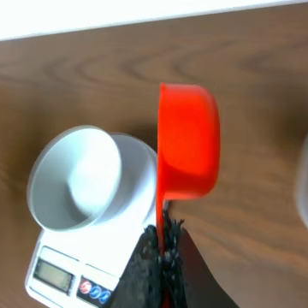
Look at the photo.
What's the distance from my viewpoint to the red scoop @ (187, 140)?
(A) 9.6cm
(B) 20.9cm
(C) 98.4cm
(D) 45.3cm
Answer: (A)
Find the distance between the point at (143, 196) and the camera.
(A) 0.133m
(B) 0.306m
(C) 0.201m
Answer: (B)
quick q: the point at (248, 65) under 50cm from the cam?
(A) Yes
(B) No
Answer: (A)
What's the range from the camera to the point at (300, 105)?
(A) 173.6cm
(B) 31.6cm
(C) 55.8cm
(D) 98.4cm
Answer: (B)
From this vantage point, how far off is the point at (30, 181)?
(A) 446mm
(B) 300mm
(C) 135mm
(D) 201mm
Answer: (A)
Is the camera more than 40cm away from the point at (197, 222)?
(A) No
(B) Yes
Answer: (A)
